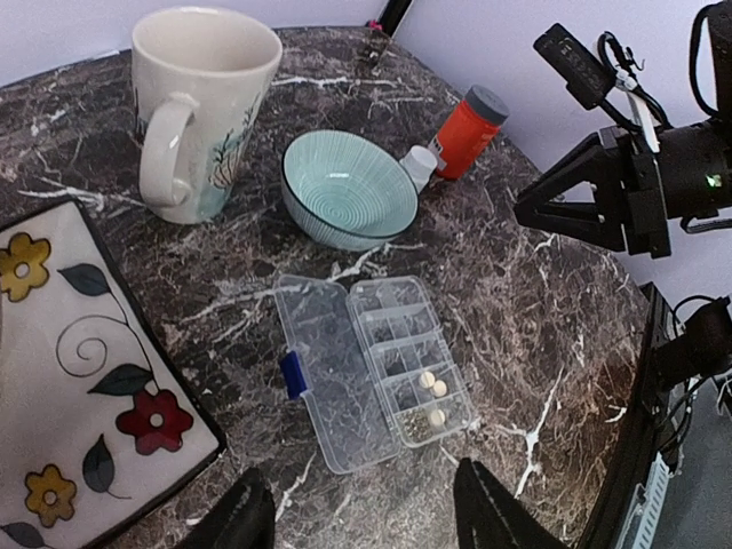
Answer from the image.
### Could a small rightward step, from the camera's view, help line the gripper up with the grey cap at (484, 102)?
yes

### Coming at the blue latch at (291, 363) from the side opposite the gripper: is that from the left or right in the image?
left

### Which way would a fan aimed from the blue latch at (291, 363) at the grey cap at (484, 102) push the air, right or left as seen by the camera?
right

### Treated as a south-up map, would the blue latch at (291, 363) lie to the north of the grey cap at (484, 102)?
yes

